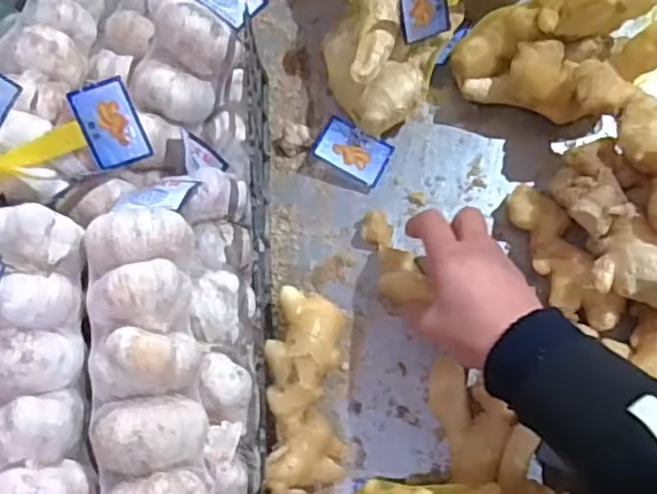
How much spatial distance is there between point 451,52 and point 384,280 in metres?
0.202

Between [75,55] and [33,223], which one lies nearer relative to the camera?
[33,223]

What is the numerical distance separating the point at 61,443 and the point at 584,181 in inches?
15.01

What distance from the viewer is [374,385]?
546 mm

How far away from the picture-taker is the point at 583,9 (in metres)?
0.510

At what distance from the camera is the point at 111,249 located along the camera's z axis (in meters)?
0.422

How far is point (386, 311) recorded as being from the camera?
0.560 metres

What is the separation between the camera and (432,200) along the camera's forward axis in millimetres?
574

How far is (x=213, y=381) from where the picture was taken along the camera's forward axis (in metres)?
0.436

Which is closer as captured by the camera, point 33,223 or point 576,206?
point 33,223

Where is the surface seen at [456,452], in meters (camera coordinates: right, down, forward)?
(0.091, 0.146, 0.506)

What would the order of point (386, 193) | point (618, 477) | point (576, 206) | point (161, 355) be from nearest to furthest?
point (618, 477) < point (161, 355) < point (576, 206) < point (386, 193)

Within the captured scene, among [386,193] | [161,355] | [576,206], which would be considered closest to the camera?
[161,355]

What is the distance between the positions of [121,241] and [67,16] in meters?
0.235

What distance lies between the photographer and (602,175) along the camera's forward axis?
501 mm

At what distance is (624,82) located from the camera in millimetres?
507

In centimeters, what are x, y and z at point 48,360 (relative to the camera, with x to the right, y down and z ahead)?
(-15.6, 6.3, 40.0)

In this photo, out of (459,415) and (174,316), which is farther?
(459,415)

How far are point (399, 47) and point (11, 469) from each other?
1.314ft

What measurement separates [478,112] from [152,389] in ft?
1.189

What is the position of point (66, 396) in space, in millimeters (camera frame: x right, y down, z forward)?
(-151, 86, 416)

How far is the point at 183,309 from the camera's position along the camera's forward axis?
1.401 feet

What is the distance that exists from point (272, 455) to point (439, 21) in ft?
1.146
